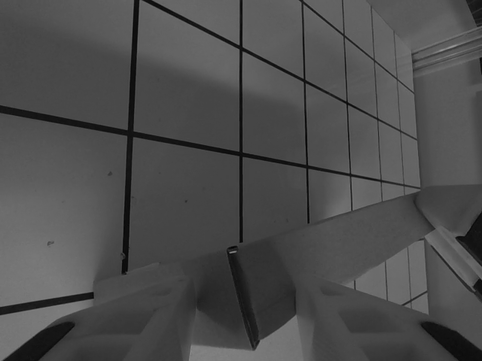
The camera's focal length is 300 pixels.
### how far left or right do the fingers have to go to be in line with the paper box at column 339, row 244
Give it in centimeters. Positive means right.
4

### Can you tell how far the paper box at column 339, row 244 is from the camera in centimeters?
12

